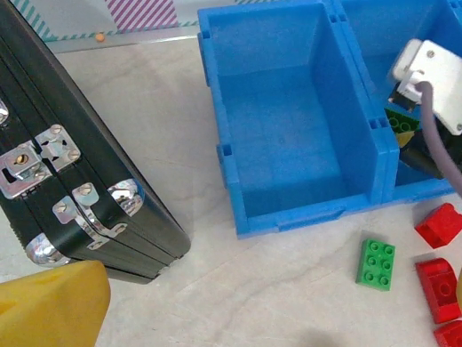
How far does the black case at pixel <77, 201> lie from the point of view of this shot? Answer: 18.4 centimeters
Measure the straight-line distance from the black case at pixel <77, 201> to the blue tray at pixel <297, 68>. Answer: 35.6 centimeters
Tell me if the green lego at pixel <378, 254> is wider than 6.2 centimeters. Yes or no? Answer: no
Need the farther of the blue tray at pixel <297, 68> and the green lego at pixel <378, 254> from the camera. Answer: the blue tray
